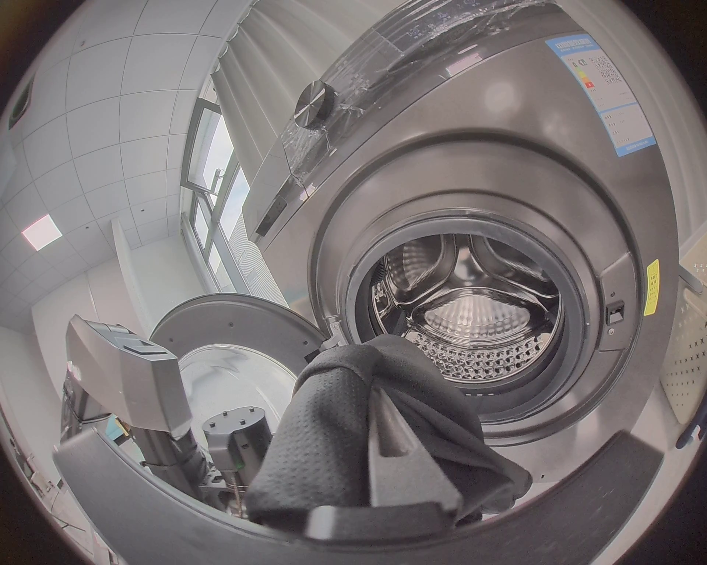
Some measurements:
- Estimate depth: point column 235, row 265.
- 2.411 meters.
- What's the range from the camera to point column 461, row 130?
- 0.120 meters.
- Please determine how far apart the drum at column 472, row 309 and point column 206, row 233 are.
- 3.704 meters.
- Assess if point column 341, row 219 is at a larger distance from the camera than point column 188, row 288.
- Nope.
- Tell me the distance from the viewpoint to the drum at column 472, row 309.
- 0.465 meters.
- Is it more than 1.2 meters from the camera to point column 206, row 233?
- Yep.
- I'm checking: point column 264, row 223 further than 0.2 meters from the camera?
- Yep.
- Estimate the camera's range to point column 284, row 161.
- 0.236 meters.
